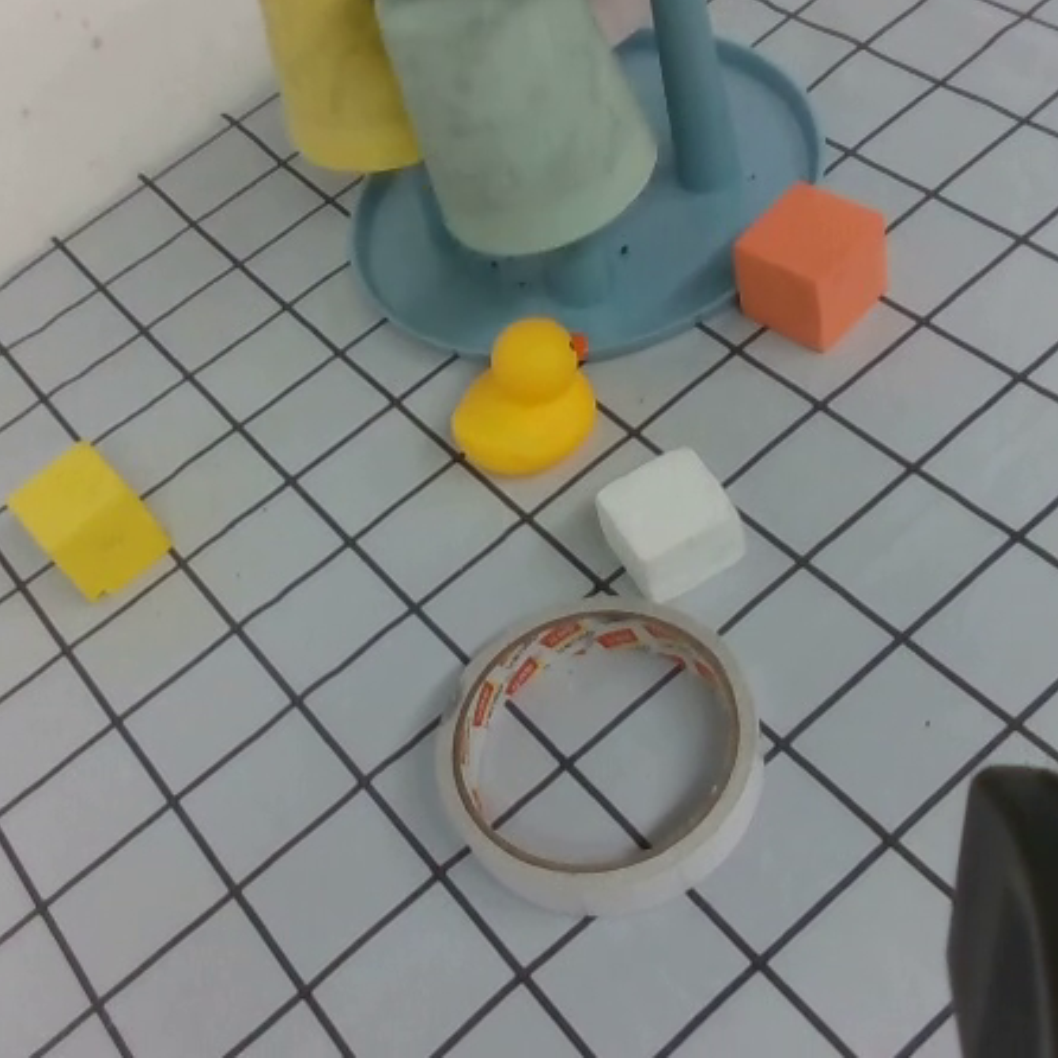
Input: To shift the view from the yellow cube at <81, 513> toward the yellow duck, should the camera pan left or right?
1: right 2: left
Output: 1
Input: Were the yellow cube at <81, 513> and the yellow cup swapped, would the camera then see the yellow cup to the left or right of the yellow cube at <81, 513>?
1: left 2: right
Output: 1
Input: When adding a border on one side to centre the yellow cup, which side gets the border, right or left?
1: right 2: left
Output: 2
